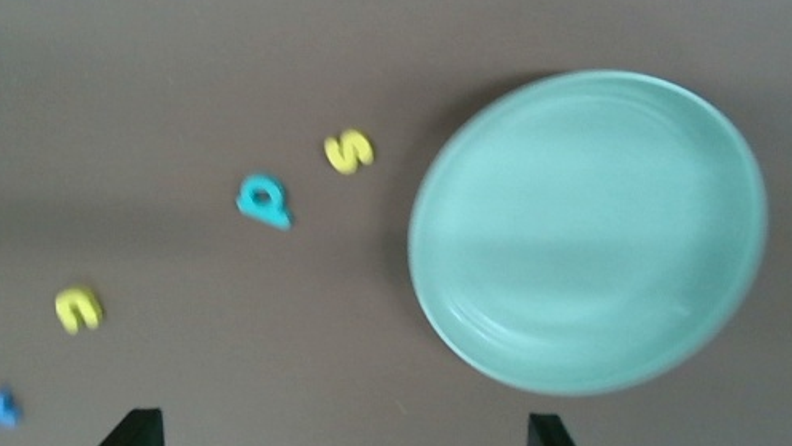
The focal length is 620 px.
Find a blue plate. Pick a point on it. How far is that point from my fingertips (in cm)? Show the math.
Where the fingertips would meet: at (351, 427), depth: about 16.4 cm
Blue plate: at (588, 224), depth: about 36.7 cm
Forward = object depth - fingertip depth = 36.7 - 16.4 = 20.3 cm
Right of the fingertips: about 12.7 cm
Down from the fingertips: about -4.7 cm
Distance = sqrt(forward^2 + right^2 + down^2) = sqrt(20.3^2 + 12.7^2 + (-4.7)^2) = 24.4 cm
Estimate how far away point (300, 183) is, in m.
0.364
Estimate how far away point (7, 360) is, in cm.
41.2
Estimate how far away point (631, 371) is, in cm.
38.3
